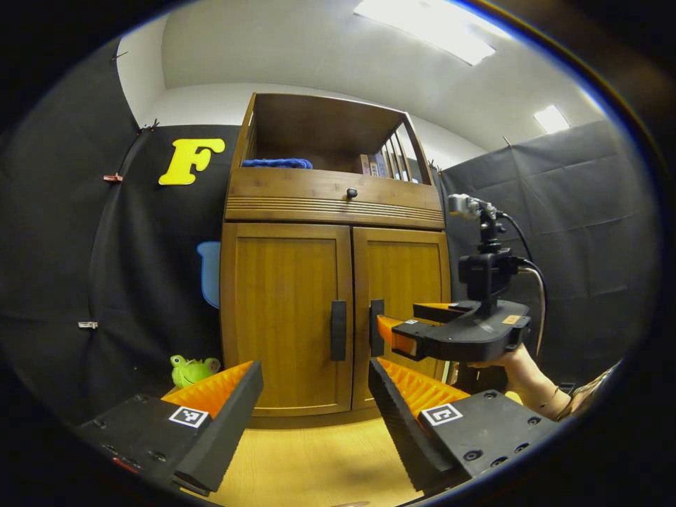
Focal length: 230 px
### What's the depth of the spot at pixel (280, 190) in this frame?
It's 19.1 inches away.

### What's the depth of the spot at pixel (191, 269) in this frame?
It's 30.2 inches away.

### What's the depth of the spot at pixel (337, 213) in this frame?
It's 20.0 inches away.

### What's the depth of the spot at pixel (476, 181) in this frame?
It's 45.0 inches away.

